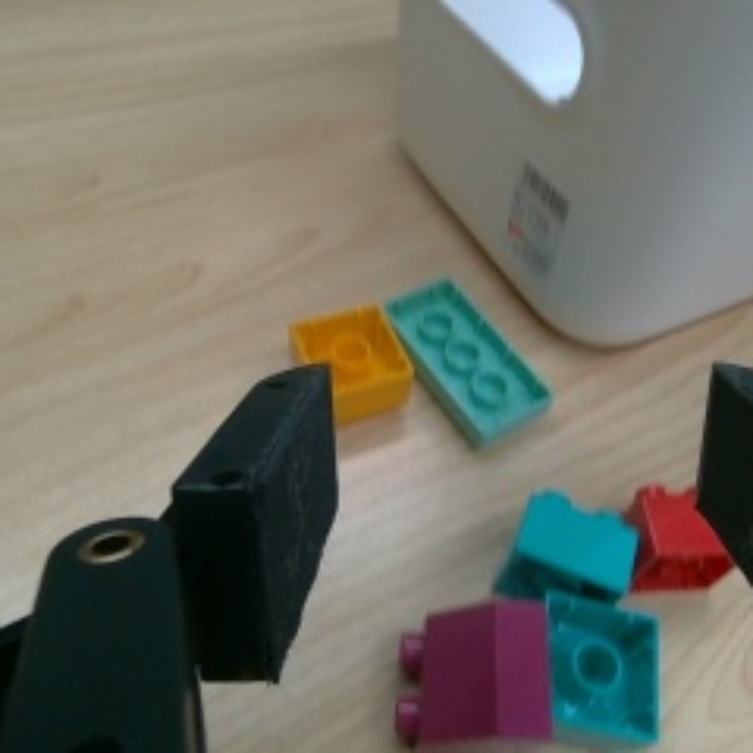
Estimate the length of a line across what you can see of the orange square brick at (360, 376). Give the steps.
Actual span ≈ 3.6 cm
Opposite edges: (330, 316), (378, 411)
Span in pixels = √((378 - 330)² + (411 - 316)²) = 106 px
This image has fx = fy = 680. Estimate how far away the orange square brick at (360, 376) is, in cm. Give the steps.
Distance = focal length · actual span / span in pixels = 680 · 3.6 / 106 = 23.1 cm
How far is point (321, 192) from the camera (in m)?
0.297
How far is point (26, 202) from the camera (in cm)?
26.5
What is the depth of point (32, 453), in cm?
20.5
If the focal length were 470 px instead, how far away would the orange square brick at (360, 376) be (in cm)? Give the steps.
Distance = focal length · actual span / span in pixels = 470 · 3.6 / 106 = 16.0 cm
